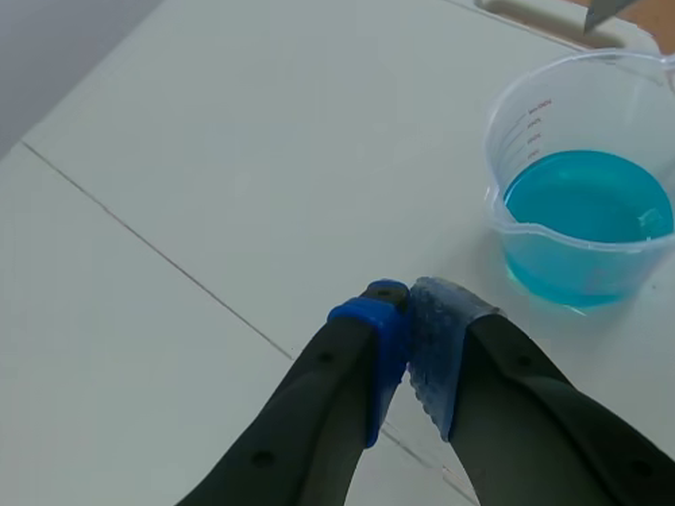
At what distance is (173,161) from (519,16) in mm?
261

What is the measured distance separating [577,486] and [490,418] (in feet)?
0.09

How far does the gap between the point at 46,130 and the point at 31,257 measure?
0.11 meters

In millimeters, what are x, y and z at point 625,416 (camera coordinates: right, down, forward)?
(132, 75, 232)

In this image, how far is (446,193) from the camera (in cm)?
30.8

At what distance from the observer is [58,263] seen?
355mm

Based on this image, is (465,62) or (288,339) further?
(465,62)

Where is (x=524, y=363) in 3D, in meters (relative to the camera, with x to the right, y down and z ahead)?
(0.033, 0.019, 0.091)

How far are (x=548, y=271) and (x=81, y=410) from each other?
26.2 centimetres

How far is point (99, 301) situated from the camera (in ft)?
1.10

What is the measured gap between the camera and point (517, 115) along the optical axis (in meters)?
0.24

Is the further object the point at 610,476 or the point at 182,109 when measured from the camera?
the point at 182,109

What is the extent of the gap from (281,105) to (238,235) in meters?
0.10

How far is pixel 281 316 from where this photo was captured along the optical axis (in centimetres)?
29.8

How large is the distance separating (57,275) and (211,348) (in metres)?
0.13

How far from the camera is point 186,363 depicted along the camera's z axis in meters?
0.30

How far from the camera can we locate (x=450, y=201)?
0.31 meters

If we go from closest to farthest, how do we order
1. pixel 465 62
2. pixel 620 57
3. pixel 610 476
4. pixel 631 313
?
pixel 610 476, pixel 620 57, pixel 631 313, pixel 465 62

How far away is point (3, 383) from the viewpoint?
323 millimetres

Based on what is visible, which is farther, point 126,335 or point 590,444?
point 126,335

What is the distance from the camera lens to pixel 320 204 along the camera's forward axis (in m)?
0.33

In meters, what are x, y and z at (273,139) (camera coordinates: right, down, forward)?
(-0.042, -0.075, 0.359)

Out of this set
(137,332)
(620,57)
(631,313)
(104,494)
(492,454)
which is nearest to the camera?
(492,454)
